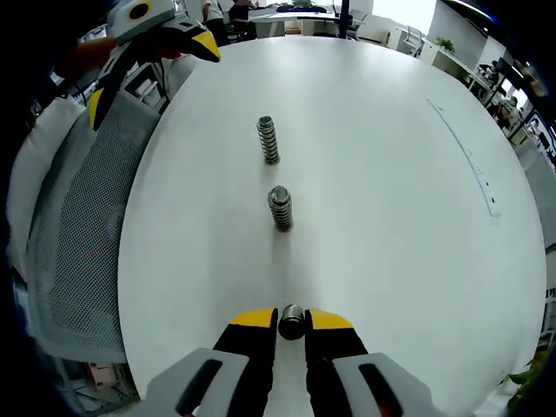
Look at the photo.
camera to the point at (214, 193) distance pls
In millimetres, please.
about 187 mm
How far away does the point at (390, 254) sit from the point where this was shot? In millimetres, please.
about 158 mm
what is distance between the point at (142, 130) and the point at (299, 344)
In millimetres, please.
about 408 mm
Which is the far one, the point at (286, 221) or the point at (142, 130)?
the point at (142, 130)
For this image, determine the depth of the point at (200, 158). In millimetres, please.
about 206 mm
